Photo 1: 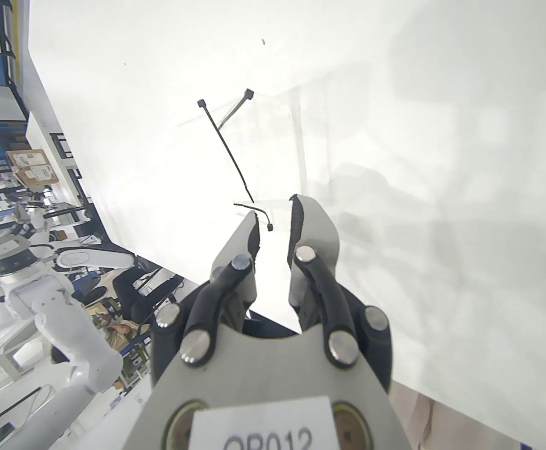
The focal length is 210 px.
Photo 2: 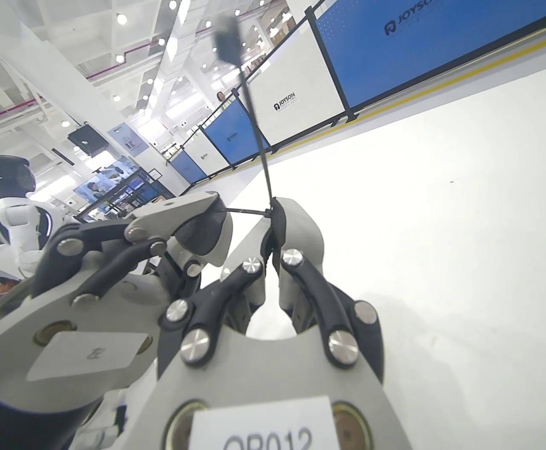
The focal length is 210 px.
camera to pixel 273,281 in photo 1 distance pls 231 millimeters.
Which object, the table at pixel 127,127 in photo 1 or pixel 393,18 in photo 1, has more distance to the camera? The table at pixel 127,127 in photo 1.
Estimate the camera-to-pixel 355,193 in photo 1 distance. 145 millimeters.
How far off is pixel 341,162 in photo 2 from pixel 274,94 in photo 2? 2468 millimeters.
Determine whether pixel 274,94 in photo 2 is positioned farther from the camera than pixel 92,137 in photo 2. No.
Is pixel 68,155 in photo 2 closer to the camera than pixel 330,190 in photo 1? No.
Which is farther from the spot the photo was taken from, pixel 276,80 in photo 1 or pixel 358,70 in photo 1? Pixel 276,80 in photo 1.
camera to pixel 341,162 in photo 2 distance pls 404 millimeters.
